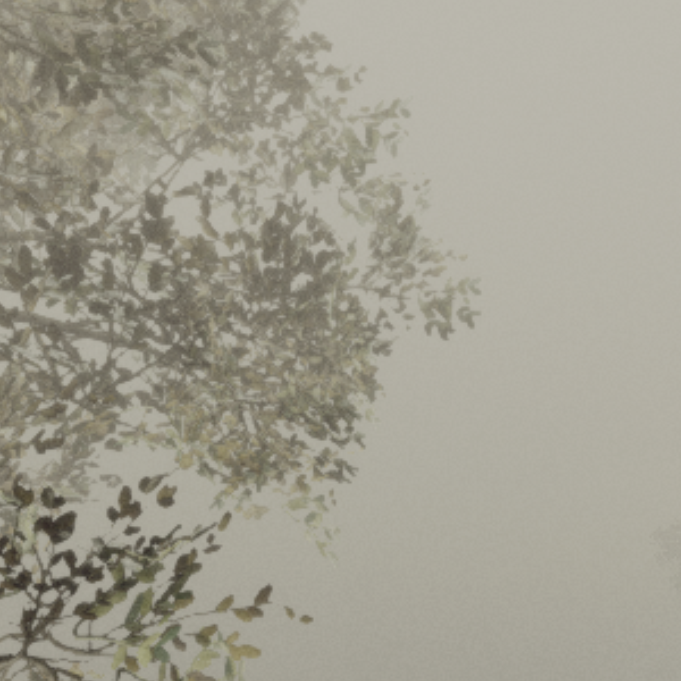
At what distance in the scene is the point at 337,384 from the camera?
8918 mm

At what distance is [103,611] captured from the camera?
5.70 m

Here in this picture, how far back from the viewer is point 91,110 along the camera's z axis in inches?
464

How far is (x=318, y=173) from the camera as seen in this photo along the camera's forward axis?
7.61 metres

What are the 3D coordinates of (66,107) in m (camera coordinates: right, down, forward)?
(-2.74, -2.41, 7.47)

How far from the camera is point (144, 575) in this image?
5.78m

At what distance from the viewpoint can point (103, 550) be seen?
5180 mm

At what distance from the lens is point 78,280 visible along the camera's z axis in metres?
6.93

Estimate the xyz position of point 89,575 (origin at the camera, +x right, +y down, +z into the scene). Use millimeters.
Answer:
(-1666, 1553, 5302)

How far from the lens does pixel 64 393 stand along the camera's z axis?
6.74m

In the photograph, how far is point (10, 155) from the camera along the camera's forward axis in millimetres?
6001
